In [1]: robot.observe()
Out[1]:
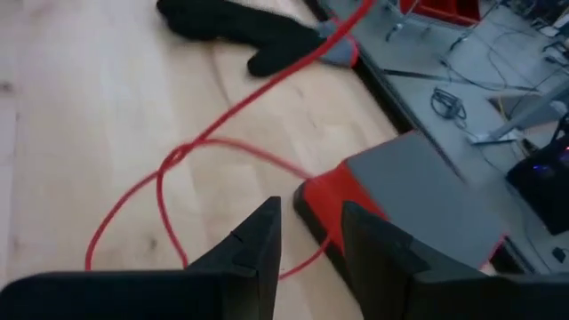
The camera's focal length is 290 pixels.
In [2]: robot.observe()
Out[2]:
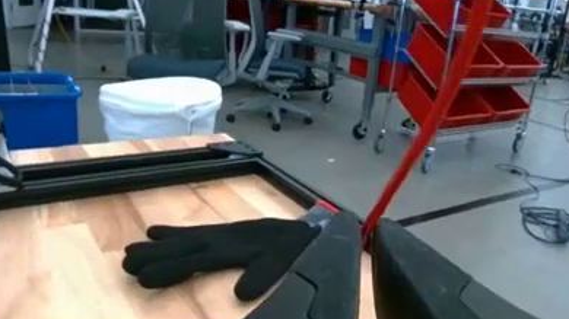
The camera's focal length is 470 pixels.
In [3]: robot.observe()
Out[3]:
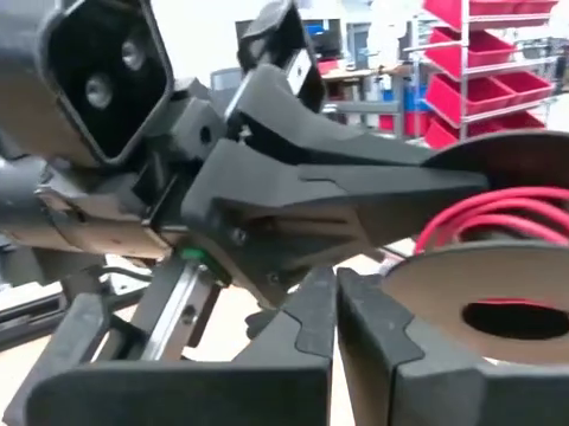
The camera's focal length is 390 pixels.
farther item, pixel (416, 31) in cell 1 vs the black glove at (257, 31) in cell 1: pixel (416, 31) in cell 1
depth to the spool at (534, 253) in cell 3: 8 centimeters
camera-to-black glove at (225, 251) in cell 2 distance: 43 centimeters
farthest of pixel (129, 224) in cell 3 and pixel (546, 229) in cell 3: pixel (129, 224) in cell 3
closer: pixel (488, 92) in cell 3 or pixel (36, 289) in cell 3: pixel (36, 289) in cell 3
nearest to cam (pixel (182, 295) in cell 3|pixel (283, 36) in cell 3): pixel (182, 295) in cell 3
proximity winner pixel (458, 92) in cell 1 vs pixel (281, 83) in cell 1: pixel (281, 83) in cell 1
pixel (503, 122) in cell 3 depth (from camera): 310 centimeters
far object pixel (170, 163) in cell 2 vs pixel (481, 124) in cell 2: pixel (481, 124) in cell 2
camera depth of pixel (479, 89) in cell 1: 281 centimeters
